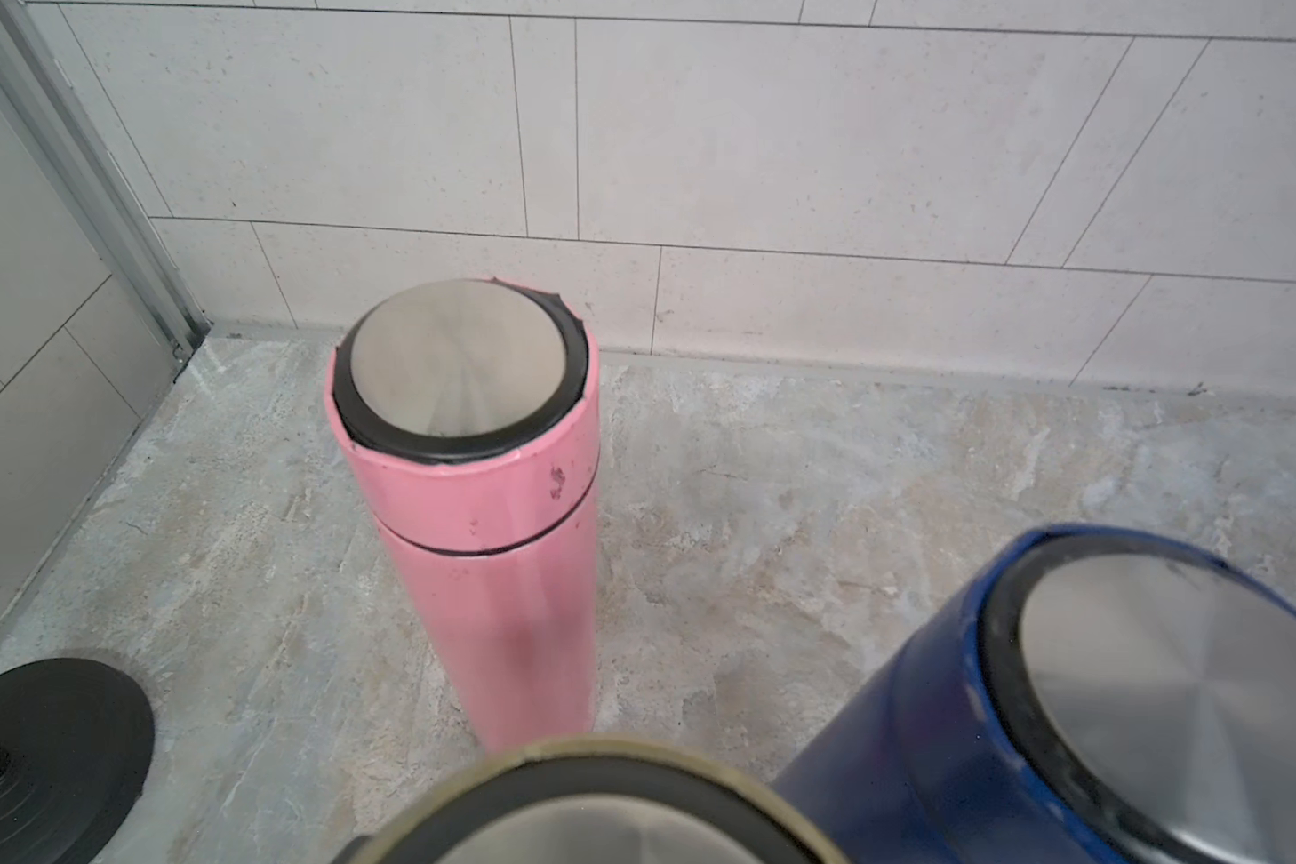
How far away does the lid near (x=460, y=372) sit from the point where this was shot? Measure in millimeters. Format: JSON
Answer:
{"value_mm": 131}
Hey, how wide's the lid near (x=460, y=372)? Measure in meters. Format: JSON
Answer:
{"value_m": 0.055}
